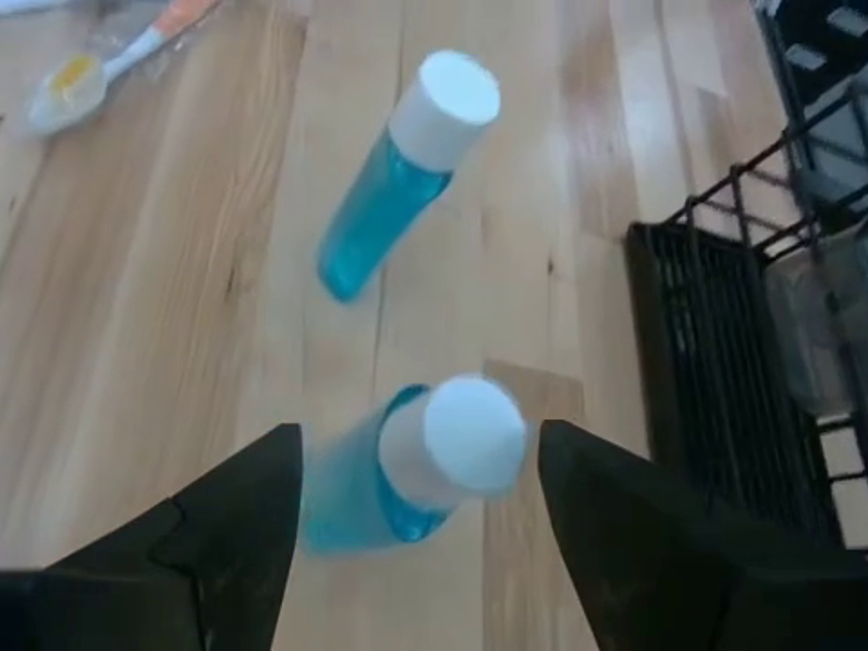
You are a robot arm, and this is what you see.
Operator: sideways offset the white-capped blue bottle at 416,474 vs gripper
Give it in centimetres. Use signs: + is right.
Robot: -0.2
Operator: wrist camera vertical offset from the gripper's centerline to the white-capped blue bottle at 416,474
Give it in centimetres. Positive means down.
Robot: 0.6
